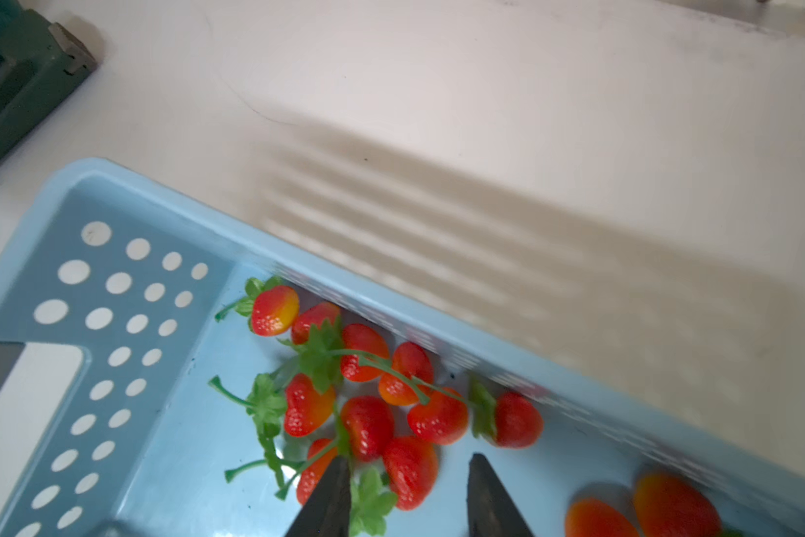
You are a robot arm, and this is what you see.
Operator: How far to go forward till I'm level with the light blue perforated plastic basket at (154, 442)? Reply in plain English.
Robot: Looks like 5.7 centimeters.
Operator: how far to the thin green stem at (216, 380) from the fingertips
Reply in plain English.
Robot: approx 12.0 centimeters
Operator: Estimate the distance between the fingertips and the strawberry at (412, 464). Reply in plain English.
Robot: roughly 5.0 centimeters
